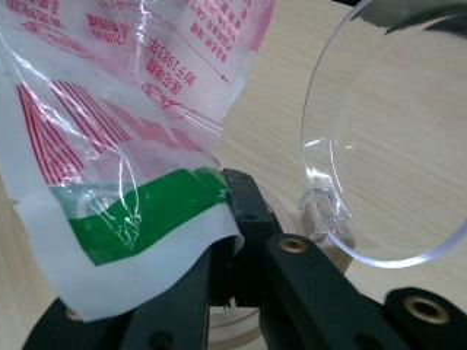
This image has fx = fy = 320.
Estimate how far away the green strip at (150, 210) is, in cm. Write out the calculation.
True span ≈ 1.3 cm
Endpoints: (139, 186), (163, 237)
Apparent span = √((163 − 139)² + (237 − 186)²) = 56 px
Depth = focal length × true span ÷ apparent span = 320 × 1.3 ÷ 56 = 7.4 cm
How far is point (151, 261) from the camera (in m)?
0.067
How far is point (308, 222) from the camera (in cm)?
12.9
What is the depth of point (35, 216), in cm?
6.5
